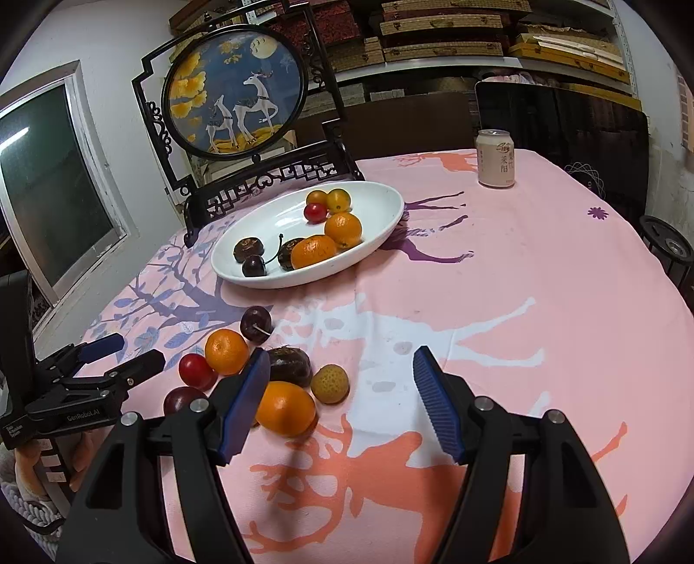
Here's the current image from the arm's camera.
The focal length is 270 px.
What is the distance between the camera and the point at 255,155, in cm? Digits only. 48.3
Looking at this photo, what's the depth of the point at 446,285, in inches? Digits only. 8.9
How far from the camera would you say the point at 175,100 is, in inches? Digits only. 14.4
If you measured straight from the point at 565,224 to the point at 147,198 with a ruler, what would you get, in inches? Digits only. 63.5
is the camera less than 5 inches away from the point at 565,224 No.
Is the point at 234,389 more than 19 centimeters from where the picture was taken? No.
